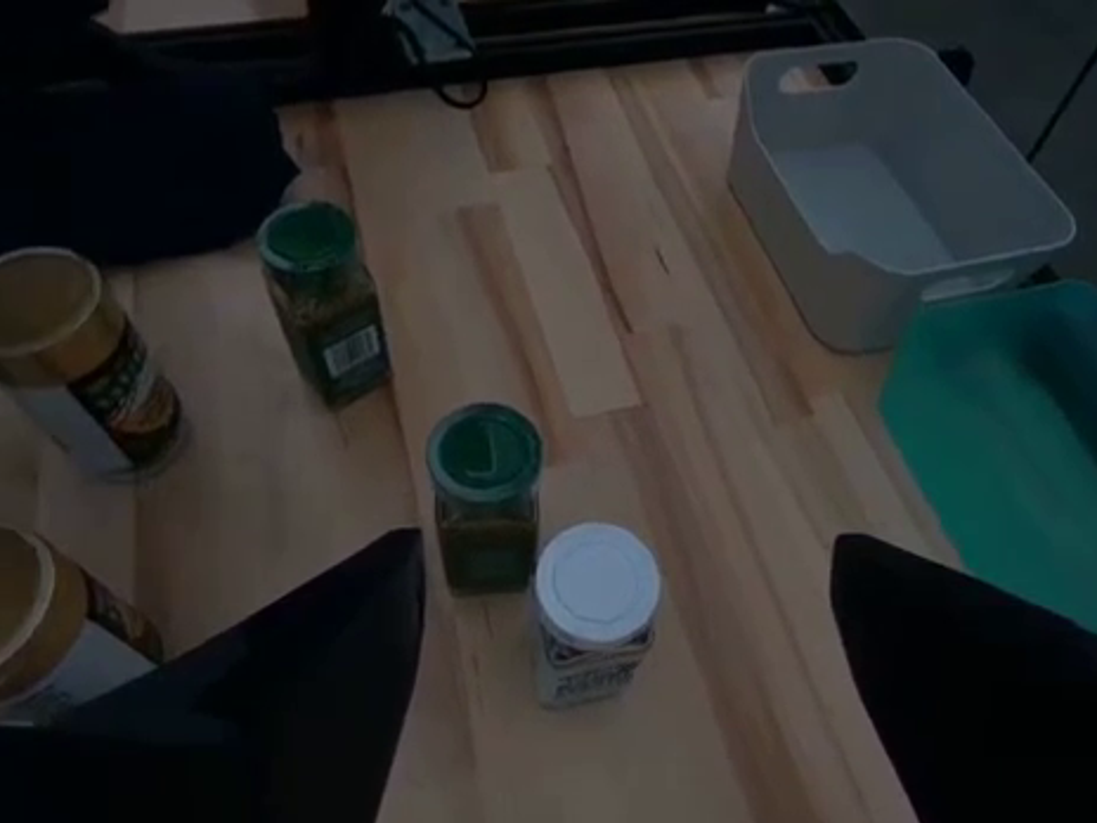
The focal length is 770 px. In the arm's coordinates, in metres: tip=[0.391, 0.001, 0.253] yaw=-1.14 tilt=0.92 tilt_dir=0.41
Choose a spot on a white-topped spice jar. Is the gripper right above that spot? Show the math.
White-topped spice jar: pixel (596, 587)
Where the gripper would land: (571, 797)
Offset right in the image ≈ 0.004 m
Offset up in the image ≈ 0.055 m
Image right, in the arm's axes = (cos(yaw), sin(yaw)) = (cos(-1.14), sin(-1.14)) = (0.418, -0.909)
Image up, in the arm's axes = (-sin(yaw), cos(yaw)) = (0.909, 0.418)
Move = offset right × image right + offset up × image up = 0.004 × (0.418, -0.909) + 0.055 × (0.909, 0.418) = (0.052, 0.019) m
Target = tip + move = (0.391, 0.001) + (0.052, 0.019) = (0.443, 0.020) m
Distance to move = √(0.052² + 0.019²) = 0.055 m
Lined up (within 0.02 m)? 0.055 ≥ 0.02, so no
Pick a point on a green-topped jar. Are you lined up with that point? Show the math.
Green-topped jar: pixel (322, 294)
Where the gripper would land: (571, 797)
Offset right in the image ≈ -0.118 m
Offset up in the image ≈ 0.197 m
Image right, in the arm's axes = (cos(yaw), sin(yaw)) = (cos(-1.14), sin(-1.14)) = (0.418, -0.909)
Image up, in the arm's axes = (-sin(yaw), cos(yaw)) = (0.909, 0.418)
Move = offset right × image right + offset up × image up = -0.118 × (0.418, -0.909) + 0.197 × (0.909, 0.418) = (0.130, 0.190) m
Target = tip + move = (0.391, 0.001) + (0.130, 0.190) = (0.521, 0.191) m
Distance to move = √(0.130² + 0.190²) = 0.230 m
Lined up (within 0.02 m)? 0.230 ≥ 0.02, so no
